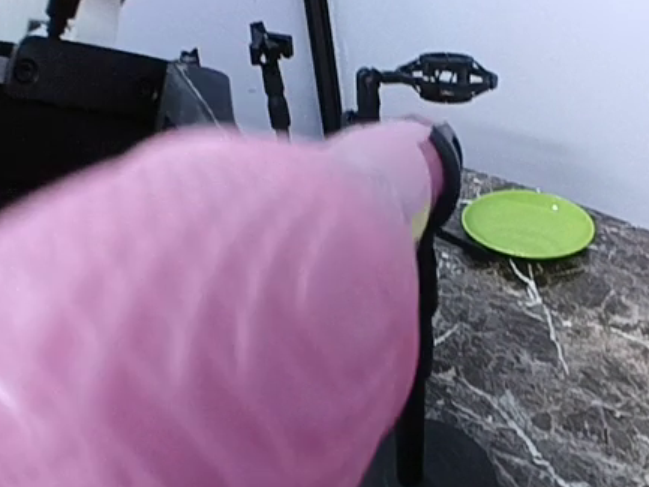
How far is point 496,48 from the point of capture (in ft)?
2.086

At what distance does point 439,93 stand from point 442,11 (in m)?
0.301

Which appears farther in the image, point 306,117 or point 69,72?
point 306,117

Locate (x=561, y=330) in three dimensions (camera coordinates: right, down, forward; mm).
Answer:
(207, 73, 410)

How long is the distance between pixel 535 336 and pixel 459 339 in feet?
0.221

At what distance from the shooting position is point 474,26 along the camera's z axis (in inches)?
25.54

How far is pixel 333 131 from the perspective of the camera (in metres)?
0.954

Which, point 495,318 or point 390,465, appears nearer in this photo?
point 390,465

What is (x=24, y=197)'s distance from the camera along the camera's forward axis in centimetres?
14.2

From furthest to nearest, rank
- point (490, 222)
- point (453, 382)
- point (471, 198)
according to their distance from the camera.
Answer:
point (471, 198), point (490, 222), point (453, 382)

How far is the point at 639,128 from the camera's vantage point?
525 millimetres

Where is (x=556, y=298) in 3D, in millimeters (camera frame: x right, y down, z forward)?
(218, 49, 446)

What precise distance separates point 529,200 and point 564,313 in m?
0.199

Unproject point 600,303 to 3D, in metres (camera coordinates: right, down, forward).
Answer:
(0.259, 0.052, 0.432)

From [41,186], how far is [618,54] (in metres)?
0.600

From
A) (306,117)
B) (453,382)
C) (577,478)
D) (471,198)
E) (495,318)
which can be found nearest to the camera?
(577,478)

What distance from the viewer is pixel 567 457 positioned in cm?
30.0

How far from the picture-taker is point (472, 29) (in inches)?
25.65

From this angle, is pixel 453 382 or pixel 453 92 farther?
pixel 453 92

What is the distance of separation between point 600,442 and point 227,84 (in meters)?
0.329

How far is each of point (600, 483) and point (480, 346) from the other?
157 mm

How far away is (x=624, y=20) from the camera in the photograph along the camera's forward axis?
1.584 ft

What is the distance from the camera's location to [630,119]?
0.530m
